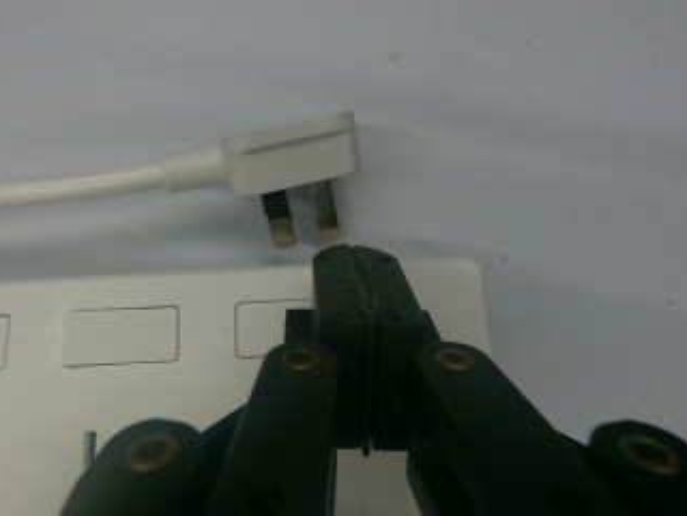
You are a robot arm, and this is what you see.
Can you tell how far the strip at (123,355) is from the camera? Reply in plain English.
Depth: 11.3 cm.

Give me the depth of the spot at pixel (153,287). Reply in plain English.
That's 11.7 cm.

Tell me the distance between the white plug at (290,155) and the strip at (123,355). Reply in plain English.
6.5 cm

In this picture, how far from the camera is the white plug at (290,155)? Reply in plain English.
Maybe 11.7 cm.

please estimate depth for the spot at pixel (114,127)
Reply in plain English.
The depth is 15.4 cm.

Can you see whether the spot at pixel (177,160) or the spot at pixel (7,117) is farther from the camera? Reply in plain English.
Probably the spot at pixel (7,117).

